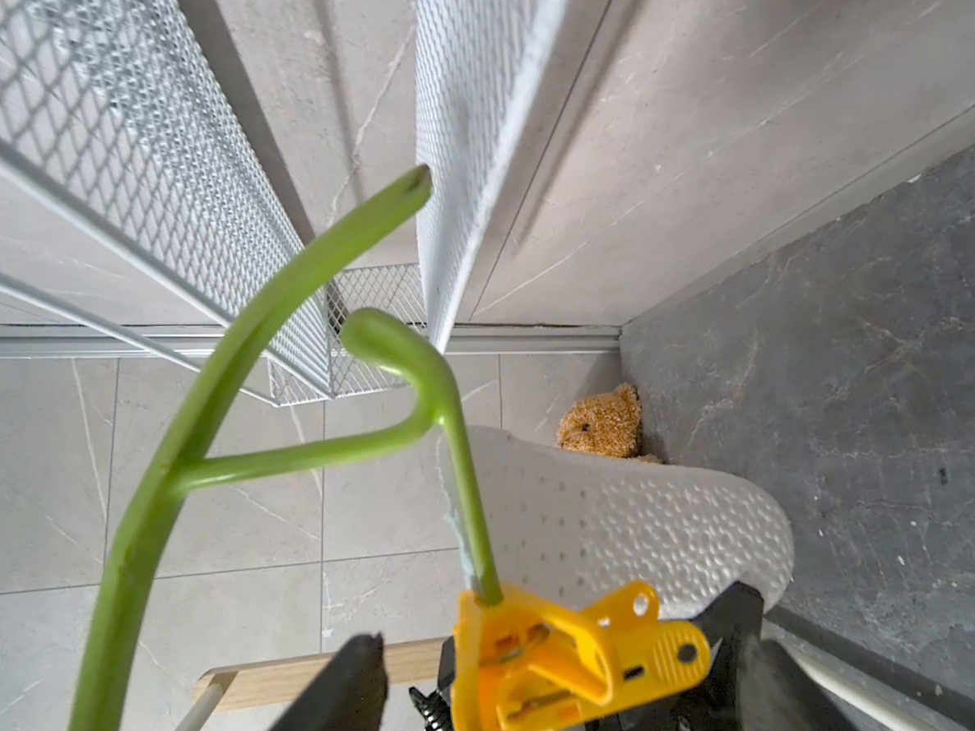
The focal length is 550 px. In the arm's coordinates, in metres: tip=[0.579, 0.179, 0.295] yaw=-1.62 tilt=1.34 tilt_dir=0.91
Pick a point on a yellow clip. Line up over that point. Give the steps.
Yellow clip: at (551, 667)
Where the gripper would land: right of the image
Offset right in the image ≈ -0.045 m
Offset up in the image ≈ -0.018 m
Image right, in the arm's axes = (cos(yaw), sin(yaw)) = (cos(-1.62), sin(-1.62)) = (-0.049, -0.999)
Image up, in the arm's axes = (-sin(yaw), cos(yaw)) = (0.999, -0.049)
Move = offset right × image right + offset up × image up = -0.045 × (-0.049, -0.999) + (-0.018) × (0.999, -0.049) = (-0.016, 0.046) m
New position = tip + move = (0.579, 0.179) + (-0.016, 0.046) = (0.563, 0.225) m
Length of the move = √((-0.016)² + 0.046²) = 0.049 m
Lined up before the move (within 0.02 m)? 0.049 ≥ 0.02, so no
